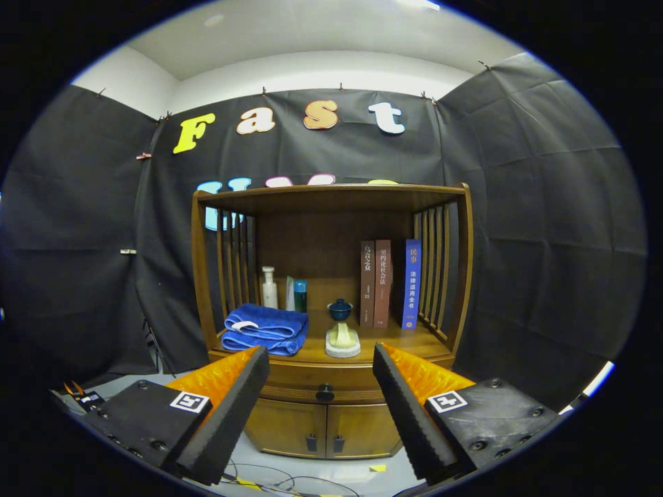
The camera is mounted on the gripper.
Query: how about the worktop at (407, 341), is it farther than 800 millimeters from the camera
[A] No
[B] Yes
Result: A
Query: whats closer to the camera the drawer at (324, 381) or the spot at (378, 225)
[A] the drawer at (324, 381)
[B] the spot at (378, 225)
Result: A
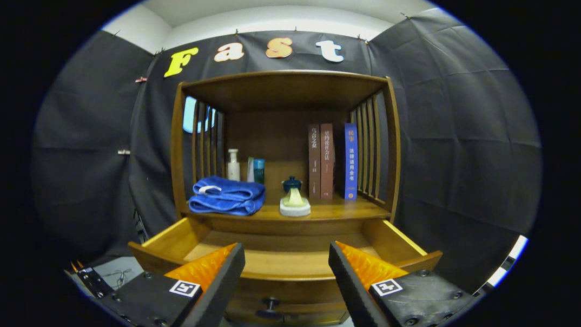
Query: how about the drawer at (284, 254), is it farther than 200 millimeters from the camera
[A] Yes
[B] No
Result: A
Query: whats closer to the camera the folded blue towel at (227, 196) or the teal cup at (259, 170)
[A] the teal cup
[B] the folded blue towel
Result: B
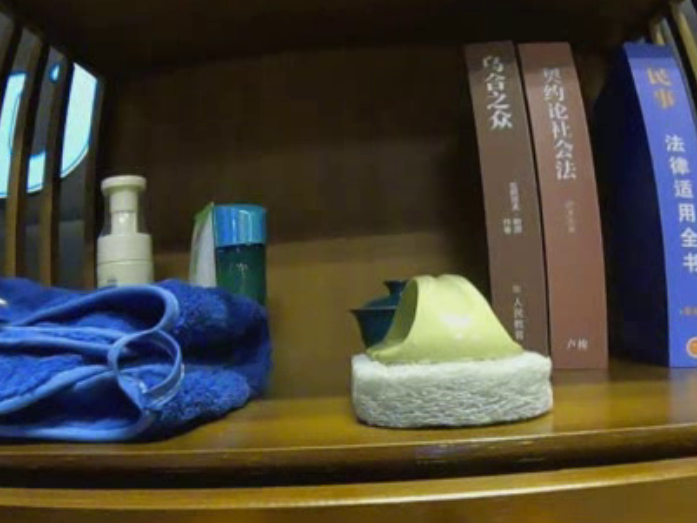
Query: how about the white fluffy slipper at (451, 379), is it farther than 400 millimeters from the camera
[A] Yes
[B] No
Result: B
Query: whats closer to the camera the teal box at (233, 247) or the folded blue towel at (53, 364)
[A] the teal box
[B] the folded blue towel
Result: B
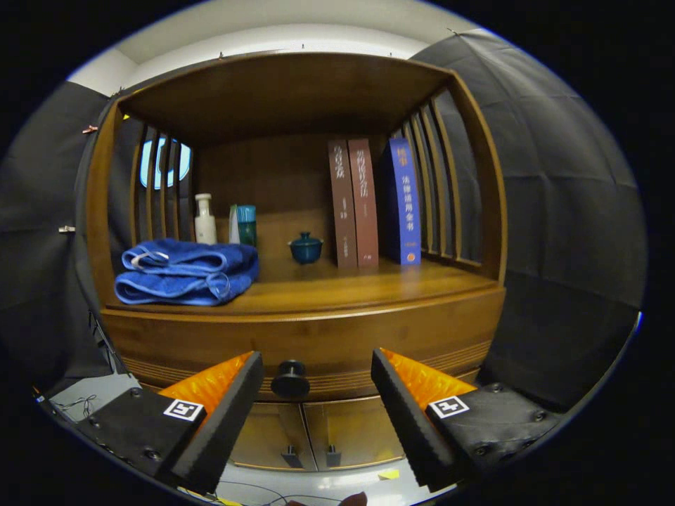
Query: how about the drawer knob at (290, 378), is it farther than 300 millimeters from the camera
[A] No
[B] Yes
Result: A
Query: whats closer to the camera the bench at (354, 289) or the wooden cabinet at (312, 337)
[A] the bench
[B] the wooden cabinet
Result: B
